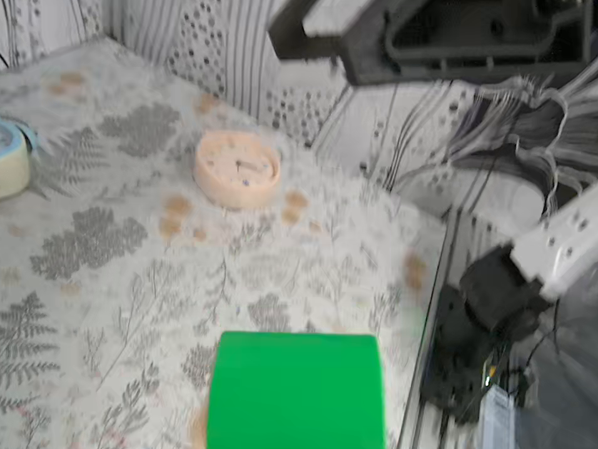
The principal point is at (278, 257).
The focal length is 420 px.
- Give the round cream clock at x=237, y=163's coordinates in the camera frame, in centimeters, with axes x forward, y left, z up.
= 63.7, 7.5, 14.1
